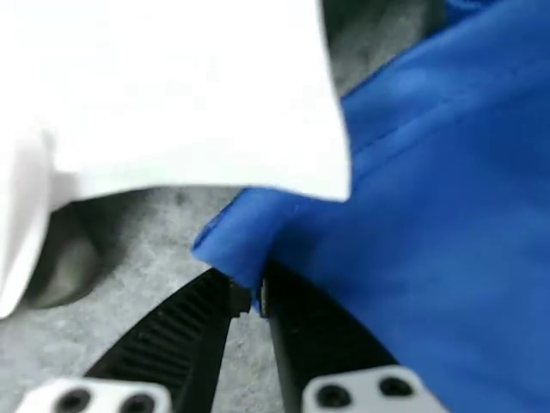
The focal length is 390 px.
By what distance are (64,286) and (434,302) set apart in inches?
5.11

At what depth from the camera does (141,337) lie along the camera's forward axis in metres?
0.090

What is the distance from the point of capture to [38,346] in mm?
136

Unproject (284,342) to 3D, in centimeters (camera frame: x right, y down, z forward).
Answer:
(0.4, 3.3, 9.0)

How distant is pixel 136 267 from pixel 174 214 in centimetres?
2.3

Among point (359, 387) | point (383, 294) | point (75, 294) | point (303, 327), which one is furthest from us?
point (383, 294)

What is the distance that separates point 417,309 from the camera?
0.151 m

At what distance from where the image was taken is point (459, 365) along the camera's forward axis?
15.5 centimetres

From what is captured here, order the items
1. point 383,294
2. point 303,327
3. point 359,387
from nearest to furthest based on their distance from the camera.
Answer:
point 359,387 → point 303,327 → point 383,294

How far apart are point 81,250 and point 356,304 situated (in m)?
0.099

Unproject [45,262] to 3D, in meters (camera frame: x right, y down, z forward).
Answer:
(-0.064, 0.018, 0.114)

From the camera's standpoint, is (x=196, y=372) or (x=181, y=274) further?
(x=181, y=274)

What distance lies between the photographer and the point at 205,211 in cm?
11.8

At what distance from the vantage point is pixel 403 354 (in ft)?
0.507

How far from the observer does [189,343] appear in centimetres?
8.9

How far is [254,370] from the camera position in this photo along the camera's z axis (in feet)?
0.463

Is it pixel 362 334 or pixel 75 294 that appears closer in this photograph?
pixel 362 334

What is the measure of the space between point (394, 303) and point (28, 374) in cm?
13.9

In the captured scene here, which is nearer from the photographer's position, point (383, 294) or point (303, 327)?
point (303, 327)

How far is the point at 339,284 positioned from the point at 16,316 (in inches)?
4.43

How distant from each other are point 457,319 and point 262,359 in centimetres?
7.7

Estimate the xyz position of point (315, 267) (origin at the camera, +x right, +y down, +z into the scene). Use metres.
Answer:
(0.019, 0.024, 0.145)

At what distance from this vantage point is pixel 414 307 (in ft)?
0.496
